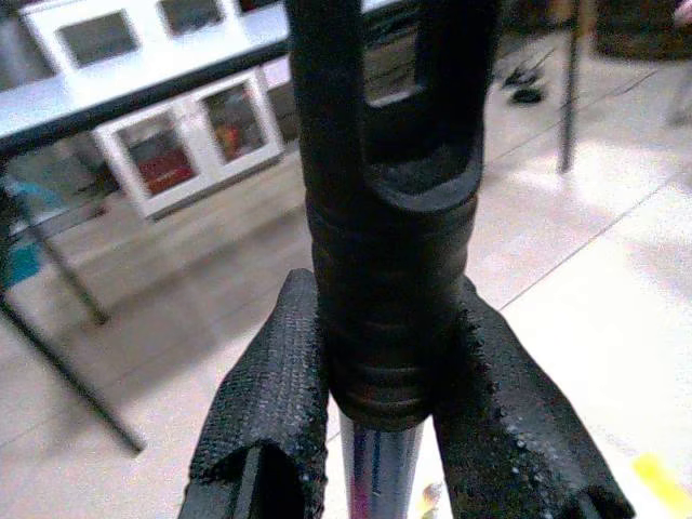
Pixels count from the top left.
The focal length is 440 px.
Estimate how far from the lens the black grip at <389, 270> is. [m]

0.061m.

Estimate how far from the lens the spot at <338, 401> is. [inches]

3.4in.

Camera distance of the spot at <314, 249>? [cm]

6.6cm.

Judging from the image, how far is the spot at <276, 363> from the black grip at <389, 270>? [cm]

2.2cm.

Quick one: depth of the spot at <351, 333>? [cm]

7.0cm.

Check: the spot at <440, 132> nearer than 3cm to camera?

Nope.

